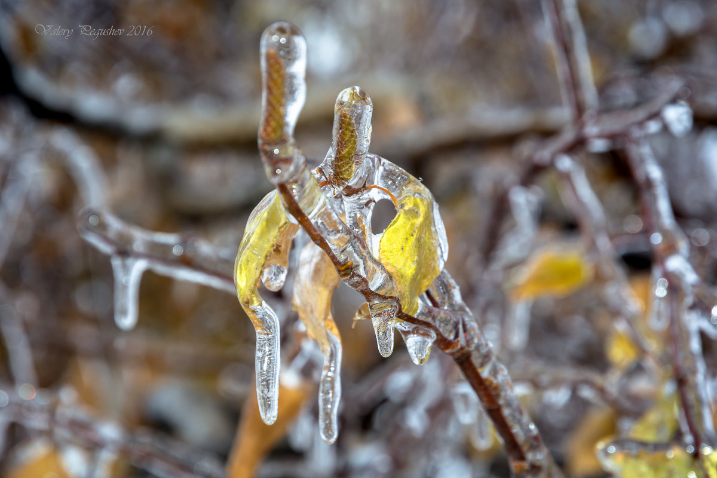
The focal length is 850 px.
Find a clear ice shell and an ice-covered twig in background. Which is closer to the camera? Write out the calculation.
Clear ice shell: at (267, 362), depth ≈ 15.5 cm
Ice-covered twig in background: at (150, 257), depth ≈ 20.4 cm
Depths: 15.5 < 20.4
Answer: clear ice shell
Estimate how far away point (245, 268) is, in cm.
14.5
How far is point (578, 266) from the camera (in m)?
0.287
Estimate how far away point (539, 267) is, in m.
0.292
